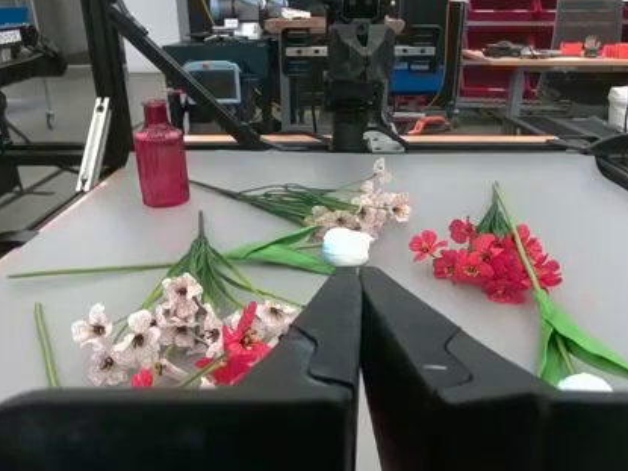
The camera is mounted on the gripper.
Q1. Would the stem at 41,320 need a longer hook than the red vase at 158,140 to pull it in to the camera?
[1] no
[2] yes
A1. [1] no

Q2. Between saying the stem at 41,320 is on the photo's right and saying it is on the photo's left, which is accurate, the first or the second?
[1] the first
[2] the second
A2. [2] the second

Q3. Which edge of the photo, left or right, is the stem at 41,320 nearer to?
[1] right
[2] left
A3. [2] left

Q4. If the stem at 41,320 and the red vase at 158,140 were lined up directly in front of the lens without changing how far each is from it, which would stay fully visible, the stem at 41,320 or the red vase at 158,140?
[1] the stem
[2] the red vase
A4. [1] the stem

